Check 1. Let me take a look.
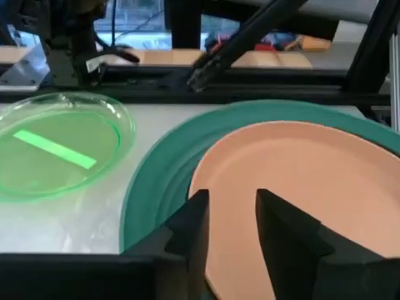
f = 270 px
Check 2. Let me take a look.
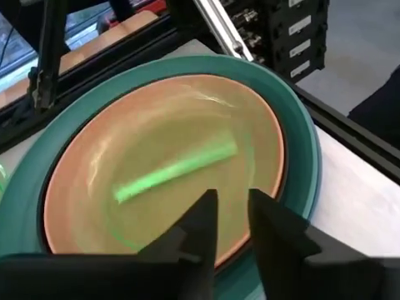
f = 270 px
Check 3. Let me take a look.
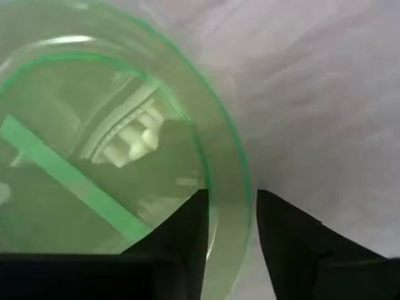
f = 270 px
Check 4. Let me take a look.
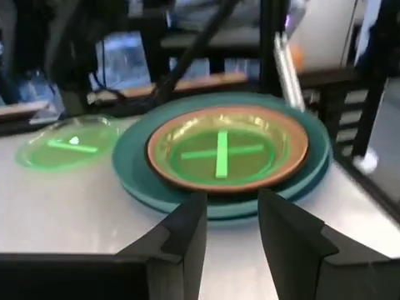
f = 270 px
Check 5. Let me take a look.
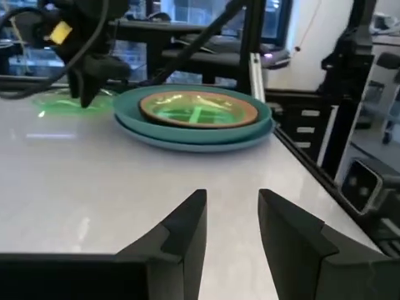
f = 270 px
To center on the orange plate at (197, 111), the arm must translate left.
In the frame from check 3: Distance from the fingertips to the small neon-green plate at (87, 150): 7.2 centimeters.
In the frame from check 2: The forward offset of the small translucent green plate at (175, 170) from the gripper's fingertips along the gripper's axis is 11.1 centimeters.
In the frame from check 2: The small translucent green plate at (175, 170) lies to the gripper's left.
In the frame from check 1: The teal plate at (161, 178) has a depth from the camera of 19.1 centimeters.
